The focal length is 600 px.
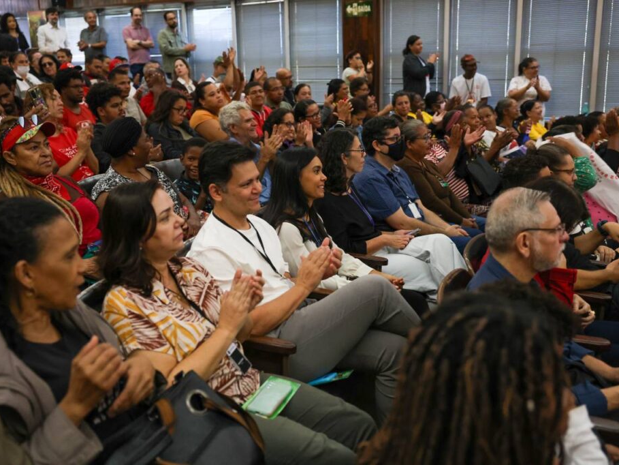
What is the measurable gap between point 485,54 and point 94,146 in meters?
6.51

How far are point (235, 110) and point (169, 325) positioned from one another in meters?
2.86

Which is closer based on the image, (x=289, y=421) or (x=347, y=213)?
(x=289, y=421)

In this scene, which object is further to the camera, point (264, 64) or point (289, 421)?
point (264, 64)

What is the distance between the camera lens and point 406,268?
301 cm

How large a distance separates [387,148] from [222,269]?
1.90 meters

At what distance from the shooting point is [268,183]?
3.88 metres

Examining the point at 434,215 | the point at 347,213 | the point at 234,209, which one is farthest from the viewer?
the point at 434,215

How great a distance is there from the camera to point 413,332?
40.1 inches

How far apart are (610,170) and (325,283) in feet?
7.04

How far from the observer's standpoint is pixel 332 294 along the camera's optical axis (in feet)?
7.21

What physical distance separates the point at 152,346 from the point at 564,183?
1.67 meters

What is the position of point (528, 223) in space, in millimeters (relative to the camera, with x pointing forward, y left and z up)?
(1890, -697, 27)

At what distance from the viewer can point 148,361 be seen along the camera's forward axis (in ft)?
4.85

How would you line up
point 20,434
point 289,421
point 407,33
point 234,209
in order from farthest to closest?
point 407,33
point 234,209
point 289,421
point 20,434

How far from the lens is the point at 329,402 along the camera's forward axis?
5.91 feet

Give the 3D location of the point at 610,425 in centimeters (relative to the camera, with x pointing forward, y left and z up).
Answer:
(151, -76, -49)

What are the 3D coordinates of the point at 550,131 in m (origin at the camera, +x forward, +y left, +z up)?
(4.43, -1.79, 0.75)

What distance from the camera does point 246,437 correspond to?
4.56 ft

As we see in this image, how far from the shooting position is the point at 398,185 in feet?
12.1

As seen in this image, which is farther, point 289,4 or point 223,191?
point 289,4

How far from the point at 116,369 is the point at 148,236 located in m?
0.55

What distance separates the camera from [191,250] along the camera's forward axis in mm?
2155
